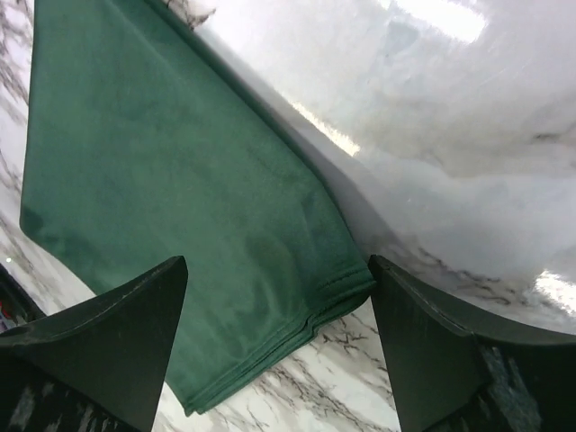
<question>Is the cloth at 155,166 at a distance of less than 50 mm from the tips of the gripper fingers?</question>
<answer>nope</answer>
